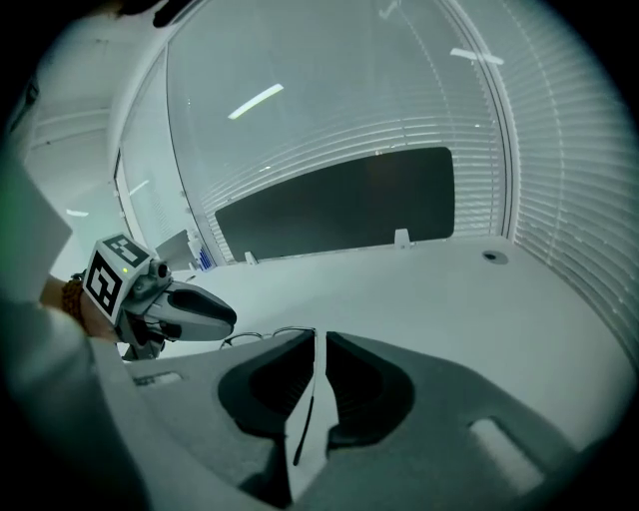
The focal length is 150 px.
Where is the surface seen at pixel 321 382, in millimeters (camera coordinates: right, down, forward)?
(1, 159, 155)

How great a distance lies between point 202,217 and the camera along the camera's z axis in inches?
23.27

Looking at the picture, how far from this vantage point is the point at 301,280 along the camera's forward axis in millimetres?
382

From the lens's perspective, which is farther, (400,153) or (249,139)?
(249,139)

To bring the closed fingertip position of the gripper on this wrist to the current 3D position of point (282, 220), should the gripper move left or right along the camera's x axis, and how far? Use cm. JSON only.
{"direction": "left", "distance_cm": 11.5}

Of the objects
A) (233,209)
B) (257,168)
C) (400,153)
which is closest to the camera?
(400,153)

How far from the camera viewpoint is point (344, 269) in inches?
14.64

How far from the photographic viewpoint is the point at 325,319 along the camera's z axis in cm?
24.7

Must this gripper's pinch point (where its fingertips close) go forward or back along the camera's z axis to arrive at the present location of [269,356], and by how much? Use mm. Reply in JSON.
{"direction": "back", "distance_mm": 38}

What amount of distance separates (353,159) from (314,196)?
14.2cm

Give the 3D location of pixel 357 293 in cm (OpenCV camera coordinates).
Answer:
(7.2, 7.6, 28.4)

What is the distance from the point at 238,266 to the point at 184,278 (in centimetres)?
44.5

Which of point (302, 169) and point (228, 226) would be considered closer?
point (302, 169)

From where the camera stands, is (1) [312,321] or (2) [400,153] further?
(2) [400,153]

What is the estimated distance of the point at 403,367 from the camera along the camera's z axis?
0.177 ft

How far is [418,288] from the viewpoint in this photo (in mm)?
245

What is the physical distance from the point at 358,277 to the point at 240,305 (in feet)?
1.007

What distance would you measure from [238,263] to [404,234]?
0.657 meters

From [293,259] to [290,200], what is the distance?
198 mm

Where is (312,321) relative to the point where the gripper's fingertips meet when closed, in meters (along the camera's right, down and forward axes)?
(-0.009, 0.065, 0.145)

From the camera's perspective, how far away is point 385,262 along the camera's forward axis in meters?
0.349

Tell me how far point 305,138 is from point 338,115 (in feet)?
0.362

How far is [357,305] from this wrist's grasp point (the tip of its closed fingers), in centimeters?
17.1

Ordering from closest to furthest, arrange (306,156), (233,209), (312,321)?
(312,321) → (306,156) → (233,209)

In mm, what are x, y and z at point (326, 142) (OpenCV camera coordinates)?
(16, -302, 348)

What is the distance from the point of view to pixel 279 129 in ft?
1.174

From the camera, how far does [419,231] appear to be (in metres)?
0.360
